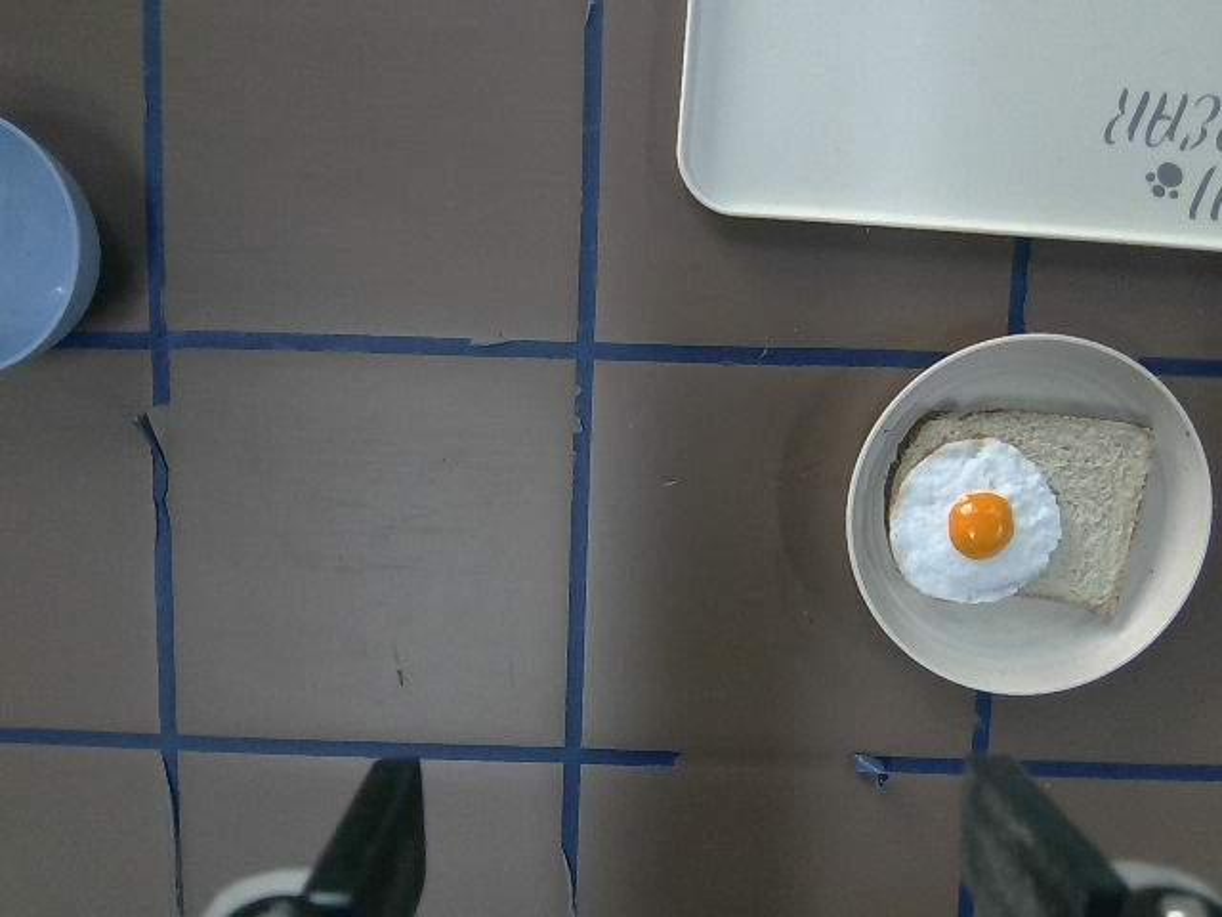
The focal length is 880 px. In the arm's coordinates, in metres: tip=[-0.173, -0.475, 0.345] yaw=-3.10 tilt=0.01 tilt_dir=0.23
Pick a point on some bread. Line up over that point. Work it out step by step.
Bread: at (1093, 459)
Spot straight below the gripper: (644, 495)
Offset right in the picture: about 0.246 m
Offset up in the picture: about 0.022 m
Picture right, in the arm's axes = (cos(yaw), sin(yaw)) = (cos(-3.10), sin(-3.10)) = (-0.999, -0.042)
Picture up, in the arm's axes = (-sin(yaw), cos(yaw)) = (0.042, -0.999)
Move = offset right * picture right + offset up * picture up = 0.246 * (-0.999, -0.042) + 0.022 * (0.042, -0.999) = (-0.245, -0.032) m
New position = tip + move = (-0.173, -0.475) + (-0.245, -0.032) = (-0.418, -0.507) m
Distance to move = sqrt((-0.245)^2 + (-0.032)^2) = 0.247 m
Lined up already (within 0.02 m)? 0.247 >= 0.02, so no
